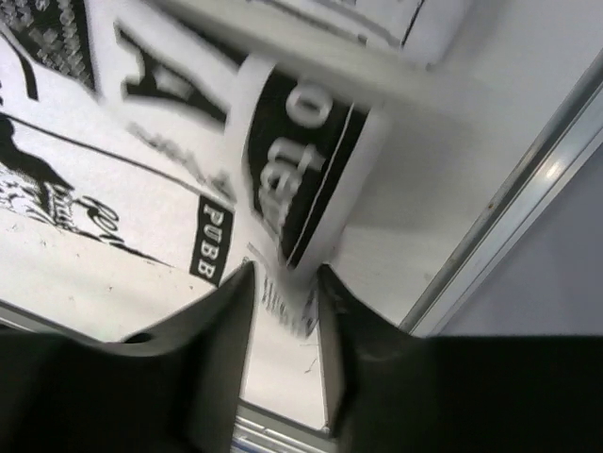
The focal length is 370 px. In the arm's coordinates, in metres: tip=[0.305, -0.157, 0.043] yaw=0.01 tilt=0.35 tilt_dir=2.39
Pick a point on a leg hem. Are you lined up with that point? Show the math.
Leg hem: pixel (301, 189)
Going straight down, the gripper lands at: (299, 243)
Gap right in the picture ≈ 0.000 m
Gap up in the picture ≈ 0.028 m
Picture right, in the arm's axes = (cos(yaw), sin(yaw)) = (cos(0.01), sin(0.01)) = (1.000, 0.010)
Picture up, in the arm's axes = (-sin(yaw), cos(yaw)) = (-0.010, 1.000)
Move = gap right × picture right + gap up × picture up = 0.000 × (1.000, 0.010) + 0.028 × (-0.010, 1.000) = (0.000, 0.028) m
Target = tip + move = (0.305, -0.157) + (0.000, 0.028) = (0.305, -0.129) m
Distance to move = √(0.000² + 0.028²) = 0.028 m
Lined up (within 0.02 m)? 0.028 ≥ 0.02, so no
